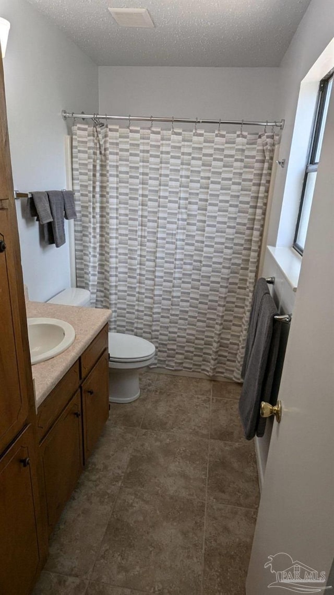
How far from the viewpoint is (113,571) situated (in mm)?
1474

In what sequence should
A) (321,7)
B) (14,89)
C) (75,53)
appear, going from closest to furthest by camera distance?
(321,7) < (14,89) < (75,53)

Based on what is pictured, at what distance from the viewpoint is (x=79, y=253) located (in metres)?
2.78

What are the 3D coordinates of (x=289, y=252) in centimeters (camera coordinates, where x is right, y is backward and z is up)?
(73, -204, 27)

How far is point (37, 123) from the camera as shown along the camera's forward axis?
6.70 ft

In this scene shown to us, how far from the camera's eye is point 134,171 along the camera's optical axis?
2.52m

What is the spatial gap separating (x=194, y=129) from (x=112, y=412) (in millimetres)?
2072

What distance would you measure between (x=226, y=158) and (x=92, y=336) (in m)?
1.57

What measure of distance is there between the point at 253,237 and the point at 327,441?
6.74 feet

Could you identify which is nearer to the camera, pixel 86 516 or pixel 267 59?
pixel 86 516

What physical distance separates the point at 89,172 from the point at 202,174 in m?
0.84

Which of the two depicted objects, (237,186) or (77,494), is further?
(237,186)

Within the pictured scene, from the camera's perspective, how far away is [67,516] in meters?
1.70

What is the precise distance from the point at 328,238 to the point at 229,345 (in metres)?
2.18

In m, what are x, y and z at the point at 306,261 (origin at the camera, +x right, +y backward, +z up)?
(0.36, -0.88, 0.09)

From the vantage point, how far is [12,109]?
1.78 metres

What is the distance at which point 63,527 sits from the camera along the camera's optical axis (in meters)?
1.65

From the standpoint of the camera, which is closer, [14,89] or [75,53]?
[14,89]

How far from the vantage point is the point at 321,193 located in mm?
799

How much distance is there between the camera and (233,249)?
2.60m

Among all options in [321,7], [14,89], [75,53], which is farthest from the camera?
[75,53]

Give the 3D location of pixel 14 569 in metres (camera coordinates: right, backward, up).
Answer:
(-0.48, -1.08, -0.85)

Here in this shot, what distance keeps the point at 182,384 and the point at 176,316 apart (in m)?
0.57
